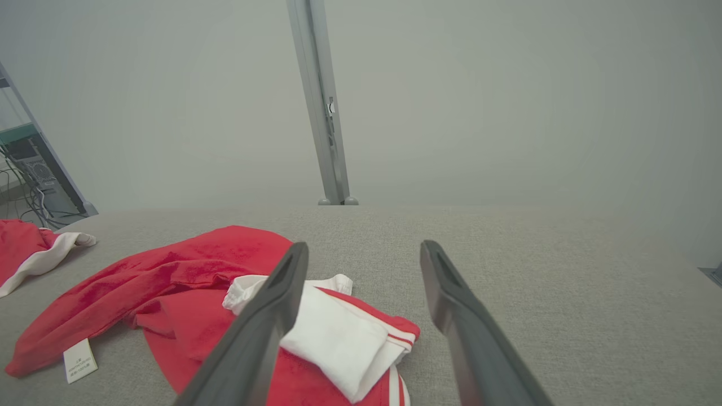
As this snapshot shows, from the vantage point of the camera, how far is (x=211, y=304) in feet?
0.753

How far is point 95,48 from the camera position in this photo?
0.691 metres

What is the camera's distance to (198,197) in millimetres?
896

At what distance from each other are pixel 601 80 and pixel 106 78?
1189 mm

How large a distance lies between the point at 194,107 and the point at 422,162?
613 mm

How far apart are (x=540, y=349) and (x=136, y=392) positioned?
0.331 meters

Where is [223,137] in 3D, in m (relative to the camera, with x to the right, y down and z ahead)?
(-0.376, -0.239, 0.759)

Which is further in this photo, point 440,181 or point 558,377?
point 440,181

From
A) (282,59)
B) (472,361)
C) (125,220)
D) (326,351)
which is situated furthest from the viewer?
(282,59)

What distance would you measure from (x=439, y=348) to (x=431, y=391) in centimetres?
3.5

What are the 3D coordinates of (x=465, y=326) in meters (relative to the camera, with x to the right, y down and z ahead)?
(0.027, 0.026, 0.072)

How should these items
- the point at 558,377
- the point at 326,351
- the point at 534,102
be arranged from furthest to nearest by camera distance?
the point at 534,102
the point at 558,377
the point at 326,351

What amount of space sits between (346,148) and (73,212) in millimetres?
1721

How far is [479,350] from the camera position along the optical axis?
0.214ft

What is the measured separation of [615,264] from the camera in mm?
298

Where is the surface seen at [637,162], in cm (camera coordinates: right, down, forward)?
(60.0, -13.5, 58.0)

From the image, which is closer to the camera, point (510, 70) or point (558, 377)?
point (558, 377)

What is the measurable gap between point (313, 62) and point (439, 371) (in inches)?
25.65

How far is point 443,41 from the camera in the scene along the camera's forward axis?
0.550 metres

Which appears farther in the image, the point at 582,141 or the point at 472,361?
the point at 582,141

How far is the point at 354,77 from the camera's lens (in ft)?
2.045

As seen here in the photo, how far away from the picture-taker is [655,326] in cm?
22.8

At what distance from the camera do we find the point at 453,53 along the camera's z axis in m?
0.557
